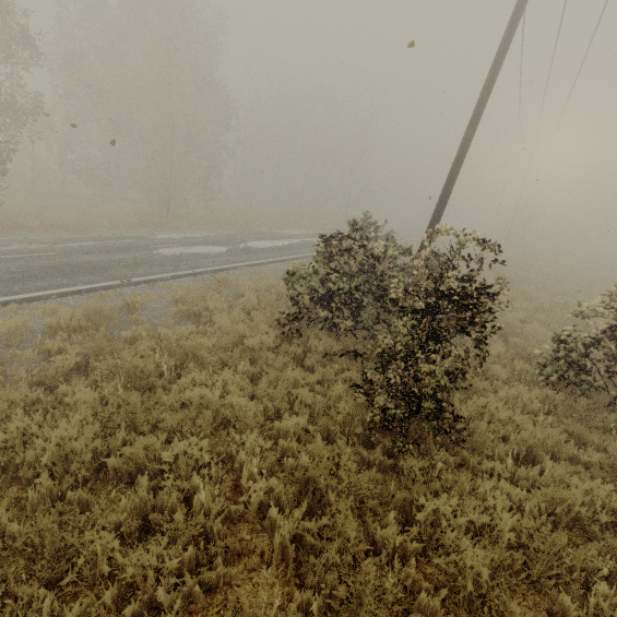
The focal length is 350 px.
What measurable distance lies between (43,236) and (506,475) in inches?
738

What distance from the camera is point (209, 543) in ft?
12.5

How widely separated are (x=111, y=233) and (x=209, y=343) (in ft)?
47.9

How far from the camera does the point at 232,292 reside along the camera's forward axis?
37.1 feet

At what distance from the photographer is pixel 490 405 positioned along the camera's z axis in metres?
6.08

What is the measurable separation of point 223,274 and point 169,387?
6.17 metres

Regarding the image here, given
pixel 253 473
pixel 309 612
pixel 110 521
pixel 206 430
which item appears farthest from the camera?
pixel 206 430

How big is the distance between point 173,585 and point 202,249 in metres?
13.9

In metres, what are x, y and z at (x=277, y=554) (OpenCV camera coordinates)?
(-0.31, 2.49, 3.68)

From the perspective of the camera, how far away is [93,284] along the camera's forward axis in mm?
9857

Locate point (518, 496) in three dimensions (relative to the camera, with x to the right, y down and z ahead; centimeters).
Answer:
(268, 239, 458)

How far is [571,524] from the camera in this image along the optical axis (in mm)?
4374

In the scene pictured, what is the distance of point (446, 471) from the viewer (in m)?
4.80

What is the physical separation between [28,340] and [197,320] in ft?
10.8

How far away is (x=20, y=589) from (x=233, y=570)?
171 centimetres

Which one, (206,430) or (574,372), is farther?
(574,372)

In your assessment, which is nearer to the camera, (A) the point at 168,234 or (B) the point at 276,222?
(A) the point at 168,234

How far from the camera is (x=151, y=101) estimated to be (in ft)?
73.4

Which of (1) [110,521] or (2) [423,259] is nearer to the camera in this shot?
(1) [110,521]

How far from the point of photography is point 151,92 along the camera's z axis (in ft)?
85.5

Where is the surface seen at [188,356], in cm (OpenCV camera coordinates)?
(-234, 92, 688)

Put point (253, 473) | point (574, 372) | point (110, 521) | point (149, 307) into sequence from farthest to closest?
point (149, 307), point (574, 372), point (253, 473), point (110, 521)
